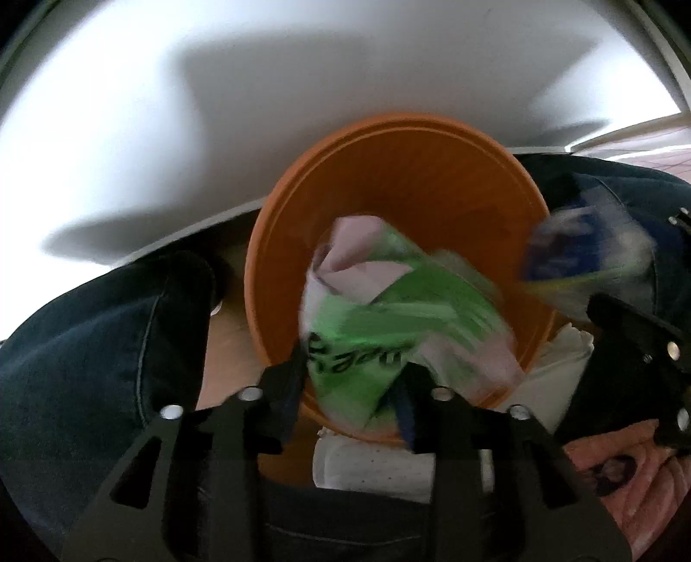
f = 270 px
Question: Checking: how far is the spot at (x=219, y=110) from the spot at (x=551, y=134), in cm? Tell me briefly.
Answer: The estimated distance from the spot at (x=551, y=134) to the spot at (x=219, y=110) is 40.1 centimeters.

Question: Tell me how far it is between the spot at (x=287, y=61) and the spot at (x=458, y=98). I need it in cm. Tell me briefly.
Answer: The estimated distance from the spot at (x=458, y=98) to the spot at (x=287, y=61) is 13.7 centimeters.

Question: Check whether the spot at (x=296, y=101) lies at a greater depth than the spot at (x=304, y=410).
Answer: no

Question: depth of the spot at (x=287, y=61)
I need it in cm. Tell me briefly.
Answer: From the viewpoint of this photo, the spot at (x=287, y=61) is 9.0 centimeters away.

